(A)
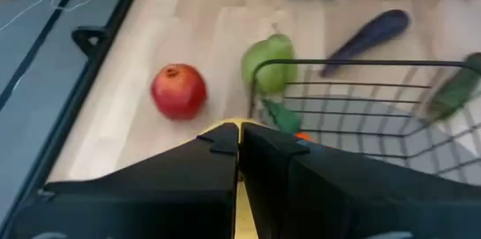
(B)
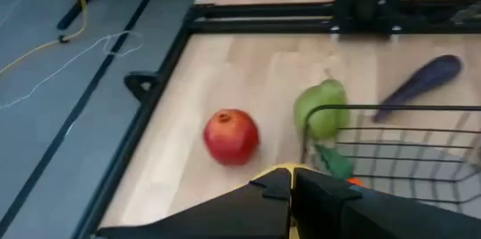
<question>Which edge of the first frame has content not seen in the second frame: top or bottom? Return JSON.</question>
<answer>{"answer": "bottom"}</answer>
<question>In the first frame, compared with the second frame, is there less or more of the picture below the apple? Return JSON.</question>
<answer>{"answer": "more"}</answer>
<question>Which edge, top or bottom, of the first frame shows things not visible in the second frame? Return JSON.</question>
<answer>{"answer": "bottom"}</answer>
